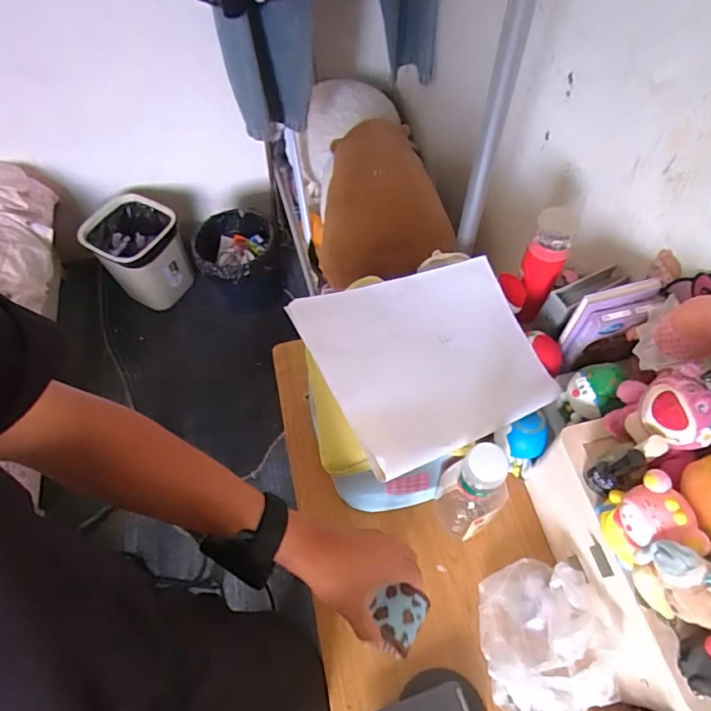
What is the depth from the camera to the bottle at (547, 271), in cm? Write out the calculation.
Edge pixels: (566, 206), (520, 321)
Physical span parallel to the image plane ≈ 17.4 cm
Span in pixels = sqrt((566 - 520)^2 + (321 - 206)^2) = 124 px
Focal length ≈ 490 px
Distance from the camera = focal length * physical span / span in pixels = 490 * 17.4 / 124 = 68.8 cm
